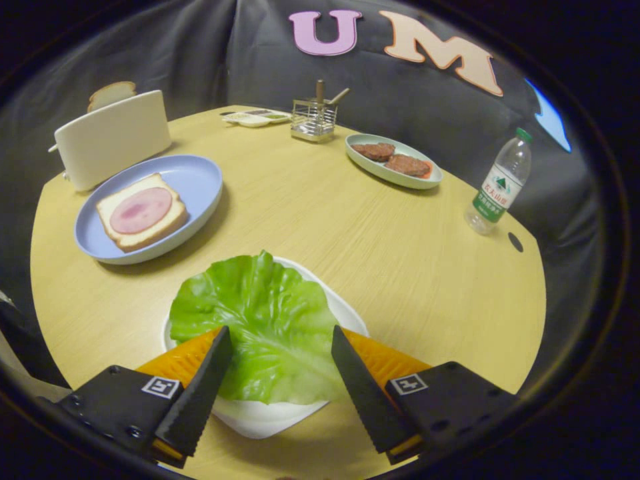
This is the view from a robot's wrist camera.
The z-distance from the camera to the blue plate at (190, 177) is 26 centimetres.
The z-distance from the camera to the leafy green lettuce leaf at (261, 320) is 14 centimetres.
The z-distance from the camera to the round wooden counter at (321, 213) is 27 centimetres.
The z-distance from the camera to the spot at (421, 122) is 49 centimetres.
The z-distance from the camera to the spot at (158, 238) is 17 centimetres.
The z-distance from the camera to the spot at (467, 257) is 26 centimetres.
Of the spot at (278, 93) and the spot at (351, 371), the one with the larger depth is the spot at (278, 93).
